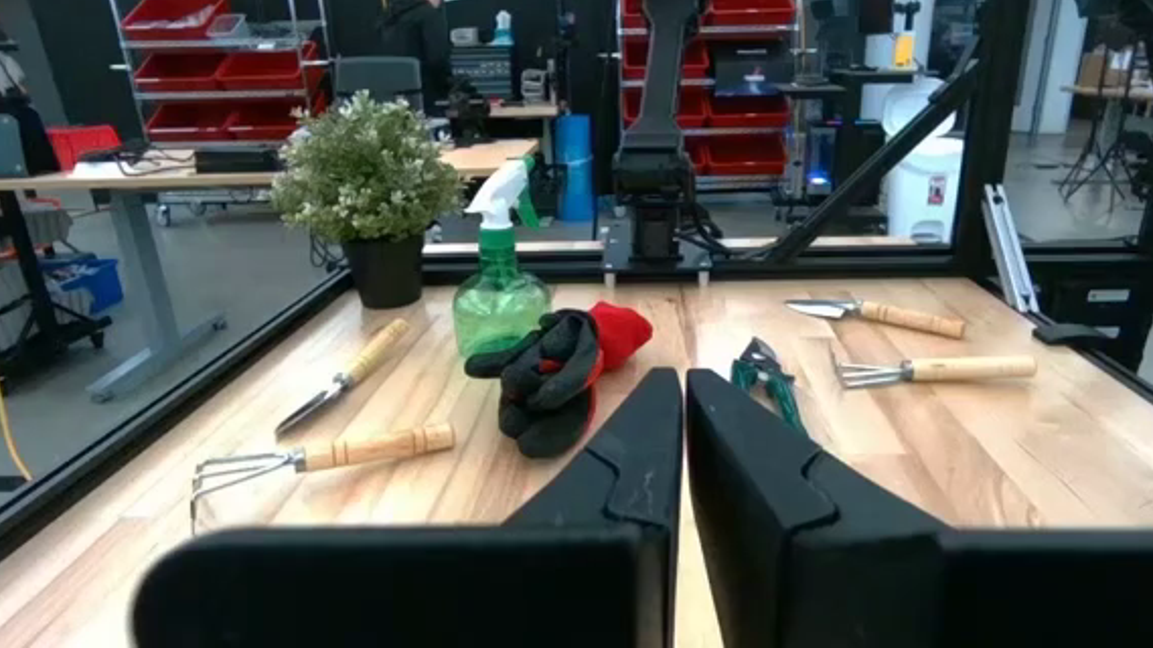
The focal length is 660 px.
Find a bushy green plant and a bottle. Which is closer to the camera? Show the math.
Bushy green plant: pixel (365, 189), depth ≈ 61.7 cm
Bottle: pixel (501, 300), depth ≈ 52.0 cm
Depths: 52.0 < 61.7
Closer: bottle
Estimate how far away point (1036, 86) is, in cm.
497.8
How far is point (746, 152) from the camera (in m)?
4.53
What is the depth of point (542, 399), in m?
0.42
